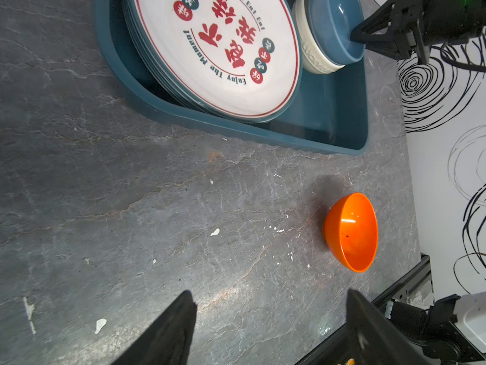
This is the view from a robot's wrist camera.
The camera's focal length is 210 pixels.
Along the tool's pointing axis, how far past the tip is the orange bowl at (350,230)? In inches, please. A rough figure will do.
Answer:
9in
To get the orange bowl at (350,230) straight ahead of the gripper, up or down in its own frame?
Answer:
down
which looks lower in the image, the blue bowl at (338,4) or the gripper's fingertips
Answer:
the gripper's fingertips
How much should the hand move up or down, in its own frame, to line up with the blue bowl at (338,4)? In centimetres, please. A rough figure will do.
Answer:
up: 16cm
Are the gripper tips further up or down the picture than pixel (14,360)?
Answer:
up
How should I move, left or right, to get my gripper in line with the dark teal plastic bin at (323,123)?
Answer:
right
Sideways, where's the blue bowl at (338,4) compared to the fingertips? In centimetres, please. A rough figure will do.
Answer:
right: 10cm
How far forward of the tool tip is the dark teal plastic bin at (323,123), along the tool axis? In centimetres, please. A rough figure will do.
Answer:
32cm
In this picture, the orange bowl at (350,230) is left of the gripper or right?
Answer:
right
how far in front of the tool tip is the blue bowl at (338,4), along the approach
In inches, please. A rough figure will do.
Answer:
13in
